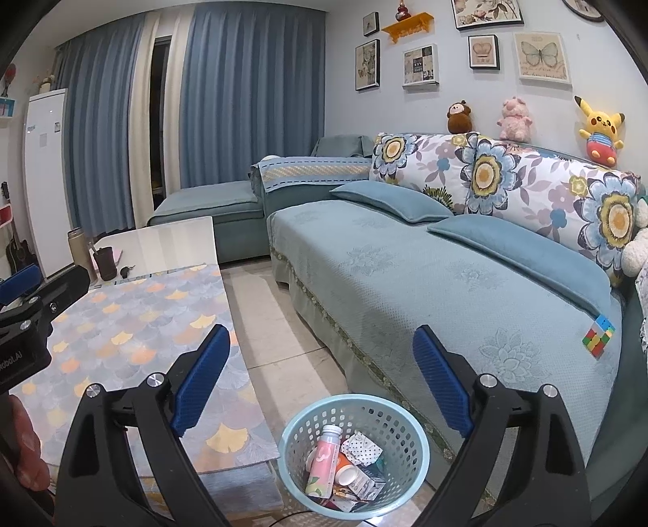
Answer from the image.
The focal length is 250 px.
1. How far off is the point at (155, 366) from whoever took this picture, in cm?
Seen from the camera, the point at (155, 366) lies at a depth of 32.7 cm.
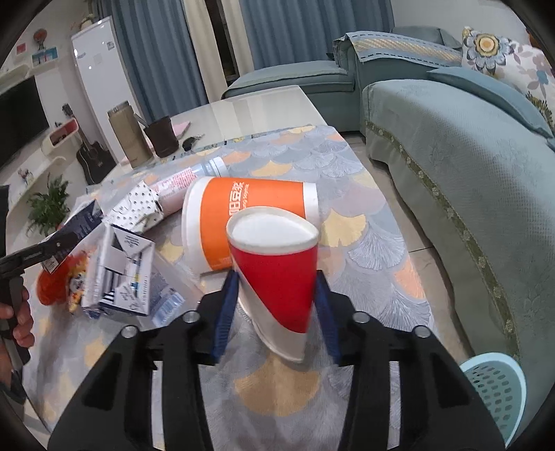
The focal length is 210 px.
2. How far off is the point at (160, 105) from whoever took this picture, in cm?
Seen from the camera, the point at (160, 105) lies at a depth of 180.3 cm.
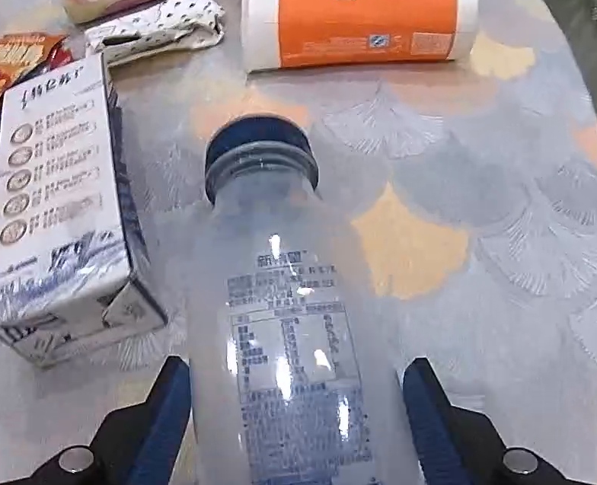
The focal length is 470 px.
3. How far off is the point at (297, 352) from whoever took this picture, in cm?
Seen from the camera, the point at (297, 352) lies at a depth of 10.6 cm.
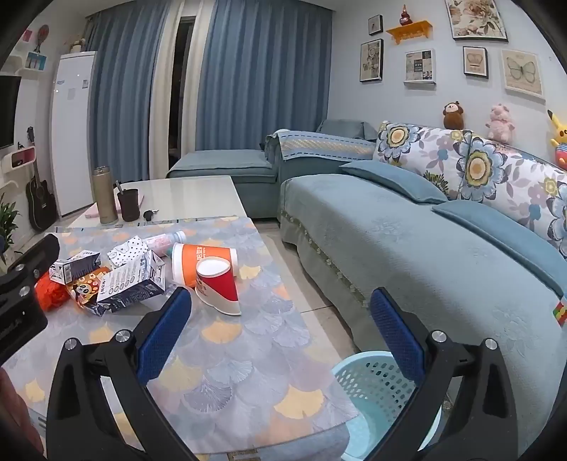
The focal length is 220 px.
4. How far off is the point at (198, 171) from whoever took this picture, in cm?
Seen from the camera, the point at (198, 171) lies at a depth of 123.3 cm.
